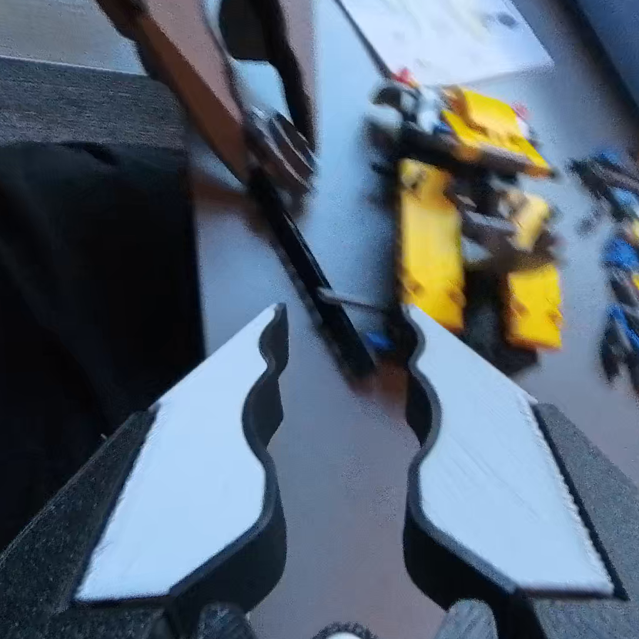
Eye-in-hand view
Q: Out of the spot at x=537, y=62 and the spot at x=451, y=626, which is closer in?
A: The spot at x=451, y=626 sits closer.
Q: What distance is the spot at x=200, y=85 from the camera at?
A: It's 0.186 meters away.
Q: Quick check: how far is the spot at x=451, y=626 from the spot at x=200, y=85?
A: I get 0.188 meters.
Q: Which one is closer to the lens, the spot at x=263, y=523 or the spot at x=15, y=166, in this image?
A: The spot at x=263, y=523 is closer.
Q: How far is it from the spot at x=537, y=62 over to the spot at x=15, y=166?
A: approx 0.322 meters
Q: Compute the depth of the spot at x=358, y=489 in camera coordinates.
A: Its depth is about 0.177 meters.
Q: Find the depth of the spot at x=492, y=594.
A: That's 0.060 meters.
